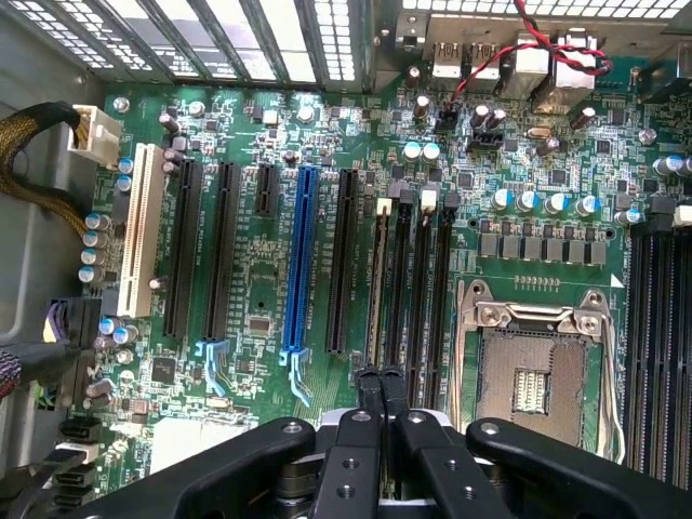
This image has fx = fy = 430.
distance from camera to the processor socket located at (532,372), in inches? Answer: 8.0 inches
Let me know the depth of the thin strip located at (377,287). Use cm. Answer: 20.8 centimetres
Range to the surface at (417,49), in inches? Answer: 7.7 inches
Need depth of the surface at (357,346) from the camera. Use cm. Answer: 21.0 centimetres
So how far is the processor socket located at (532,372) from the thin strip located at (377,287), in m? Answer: 0.084 metres
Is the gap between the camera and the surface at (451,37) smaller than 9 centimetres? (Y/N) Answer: N
